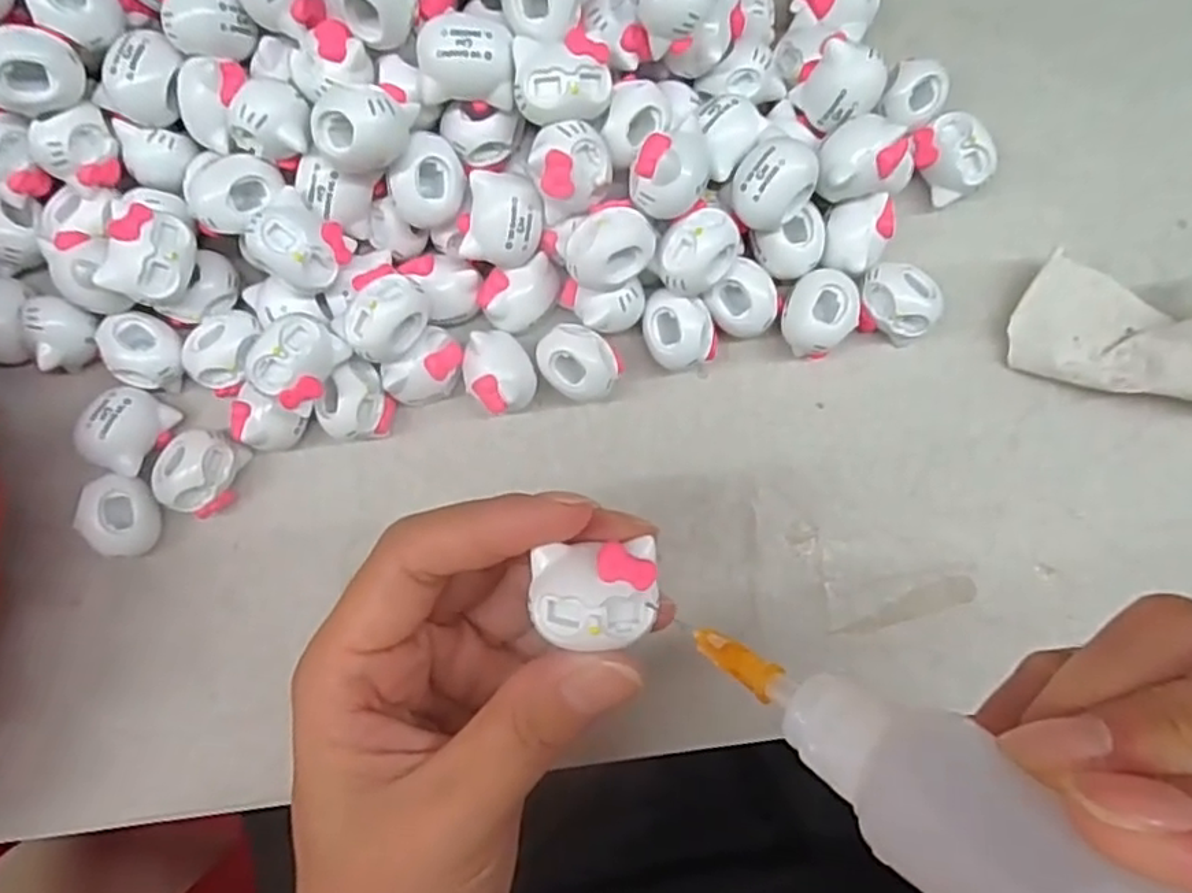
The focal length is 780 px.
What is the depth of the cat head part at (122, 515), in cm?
23.2
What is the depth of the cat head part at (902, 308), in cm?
24.4
